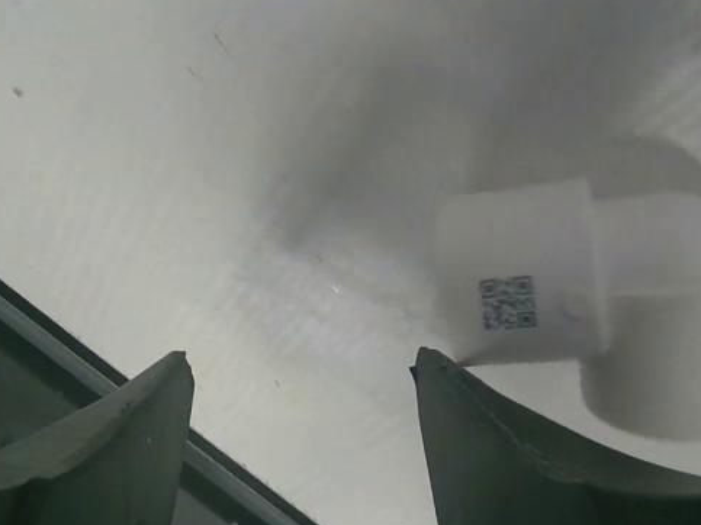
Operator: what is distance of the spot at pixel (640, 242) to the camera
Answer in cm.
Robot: ~13.1 centimetres
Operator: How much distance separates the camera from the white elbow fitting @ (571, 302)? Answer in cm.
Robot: ~14.2 centimetres
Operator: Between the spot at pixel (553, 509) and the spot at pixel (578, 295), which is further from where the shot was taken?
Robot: the spot at pixel (578, 295)
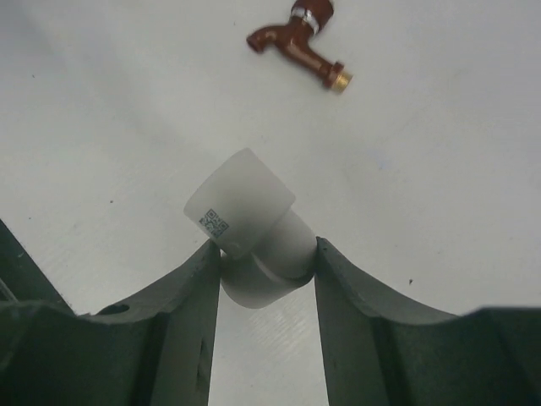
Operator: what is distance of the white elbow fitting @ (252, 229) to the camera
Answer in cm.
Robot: ~13.0 centimetres
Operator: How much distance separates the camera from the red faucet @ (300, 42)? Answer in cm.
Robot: ~31.5 centimetres
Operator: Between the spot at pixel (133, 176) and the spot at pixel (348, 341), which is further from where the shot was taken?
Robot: the spot at pixel (133, 176)
